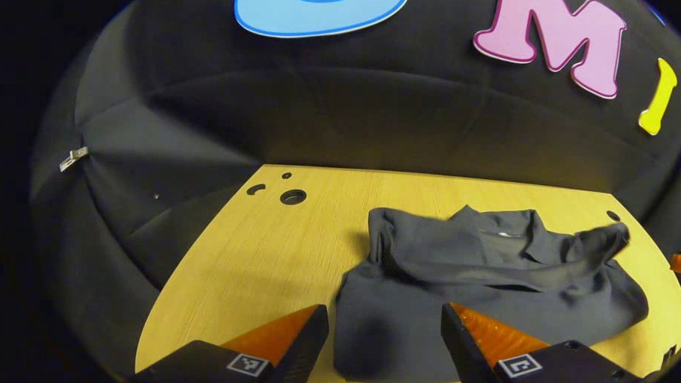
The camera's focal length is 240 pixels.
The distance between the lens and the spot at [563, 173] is 15.7 inches.
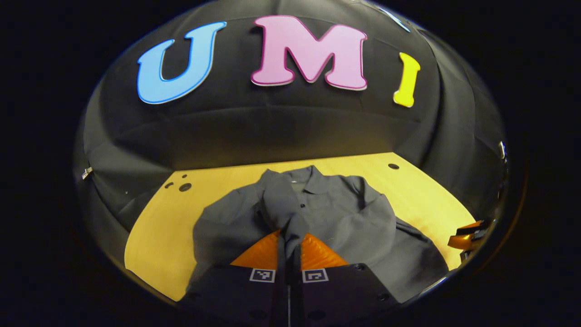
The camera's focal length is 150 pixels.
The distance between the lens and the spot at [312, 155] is 21.6 inches.
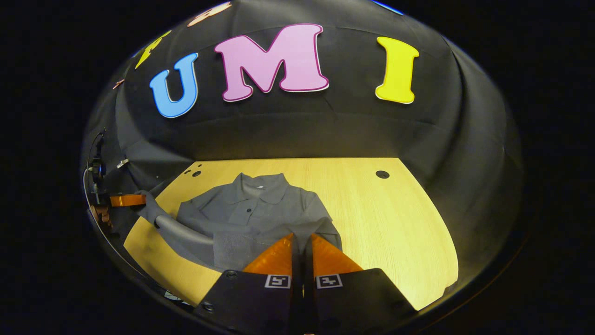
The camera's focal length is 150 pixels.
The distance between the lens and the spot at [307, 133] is 21.0 inches.
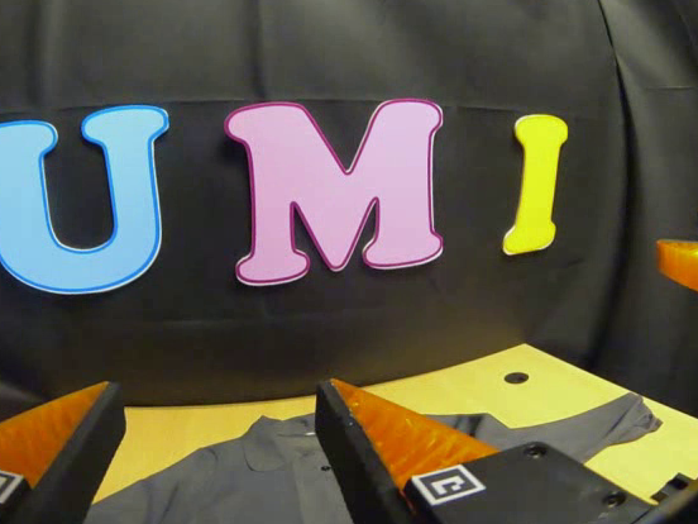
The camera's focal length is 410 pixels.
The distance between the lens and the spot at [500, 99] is 26.7 inches.
